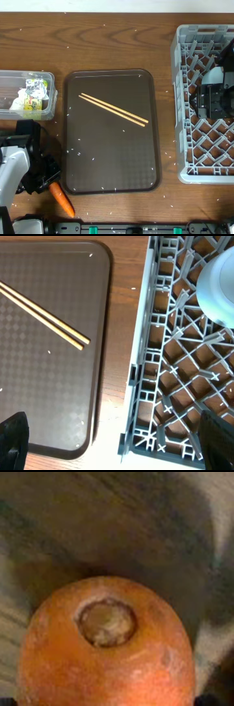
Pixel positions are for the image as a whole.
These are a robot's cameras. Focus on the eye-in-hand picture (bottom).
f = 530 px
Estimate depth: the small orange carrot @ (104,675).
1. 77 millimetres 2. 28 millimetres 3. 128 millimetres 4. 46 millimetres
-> 1.
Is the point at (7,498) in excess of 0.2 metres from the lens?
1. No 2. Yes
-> 1.
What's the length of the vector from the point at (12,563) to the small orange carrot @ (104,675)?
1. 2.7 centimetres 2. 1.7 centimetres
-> 1.
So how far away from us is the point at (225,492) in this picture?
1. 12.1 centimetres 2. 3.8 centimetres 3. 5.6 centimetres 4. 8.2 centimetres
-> 4.
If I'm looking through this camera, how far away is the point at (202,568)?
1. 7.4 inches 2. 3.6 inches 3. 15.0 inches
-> 2.
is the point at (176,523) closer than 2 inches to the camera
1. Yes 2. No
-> 2.
